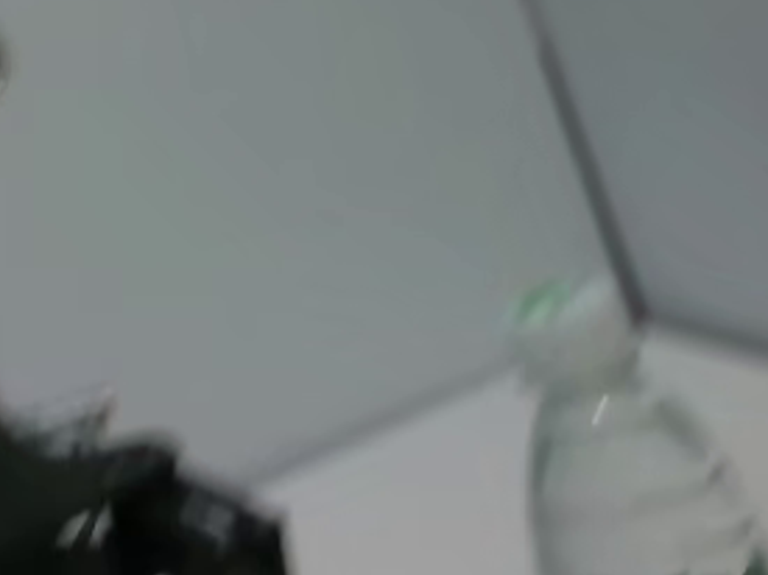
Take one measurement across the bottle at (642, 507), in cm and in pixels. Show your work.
Real size: about 5.6 cm
Opposite edges: (531, 532), (741, 485)
Size in pixels = sqrt((741 - 531)^2 + (532 - 485)^2) = 215 px
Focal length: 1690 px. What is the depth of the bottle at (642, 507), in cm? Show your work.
Distance from the camera = focal length * real size / size in pixels = 1690 * 5.6 / 215 = 44.0 cm
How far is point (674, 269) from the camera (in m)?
0.934
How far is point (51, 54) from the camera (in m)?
0.868
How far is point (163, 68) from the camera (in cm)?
88.8
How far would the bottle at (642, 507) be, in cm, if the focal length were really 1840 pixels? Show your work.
Distance from the camera = focal length * real size / size in pixels = 1840 * 5.6 / 215 = 47.9 cm
